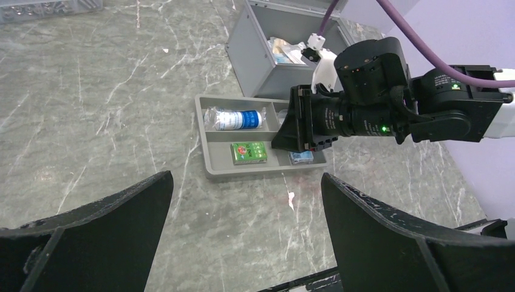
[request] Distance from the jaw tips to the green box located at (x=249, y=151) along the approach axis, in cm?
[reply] 19.1 cm
